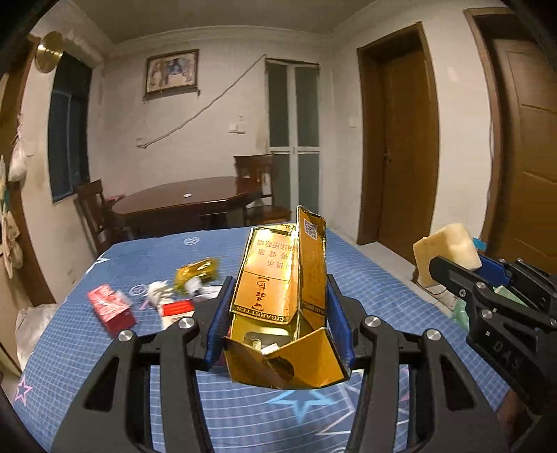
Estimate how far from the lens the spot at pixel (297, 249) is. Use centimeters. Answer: 12.5 centimeters
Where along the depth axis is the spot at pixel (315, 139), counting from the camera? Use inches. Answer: 97.3 inches
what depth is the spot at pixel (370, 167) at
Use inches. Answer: 80.7 inches
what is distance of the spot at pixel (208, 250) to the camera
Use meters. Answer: 0.568 meters
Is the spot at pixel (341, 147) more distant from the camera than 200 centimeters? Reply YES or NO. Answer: YES
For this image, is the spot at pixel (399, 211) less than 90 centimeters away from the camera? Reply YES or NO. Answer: NO
